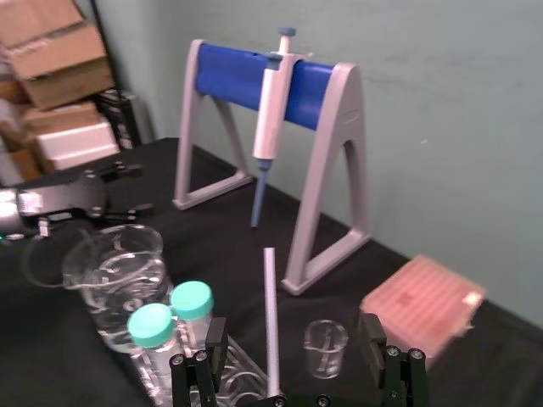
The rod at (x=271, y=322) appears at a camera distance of 25 cm.
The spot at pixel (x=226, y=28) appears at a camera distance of 97 cm.
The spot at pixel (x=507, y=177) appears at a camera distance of 59 cm.
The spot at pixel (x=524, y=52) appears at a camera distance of 51 cm.
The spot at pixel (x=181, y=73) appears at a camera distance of 126 cm.
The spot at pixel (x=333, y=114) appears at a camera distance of 34 cm.
